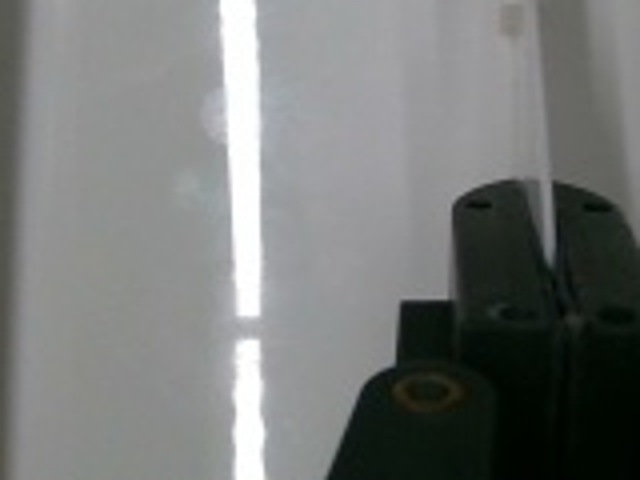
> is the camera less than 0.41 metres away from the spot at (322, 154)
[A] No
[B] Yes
B
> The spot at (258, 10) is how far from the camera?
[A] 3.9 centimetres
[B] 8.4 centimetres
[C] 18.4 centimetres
C
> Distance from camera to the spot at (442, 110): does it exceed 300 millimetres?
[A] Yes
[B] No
B
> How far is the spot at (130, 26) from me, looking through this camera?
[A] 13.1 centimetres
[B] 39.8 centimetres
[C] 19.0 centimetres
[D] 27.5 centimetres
C
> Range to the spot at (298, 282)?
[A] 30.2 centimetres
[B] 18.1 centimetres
B
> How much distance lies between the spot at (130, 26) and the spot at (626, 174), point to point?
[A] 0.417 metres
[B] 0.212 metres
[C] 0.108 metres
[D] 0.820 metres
C
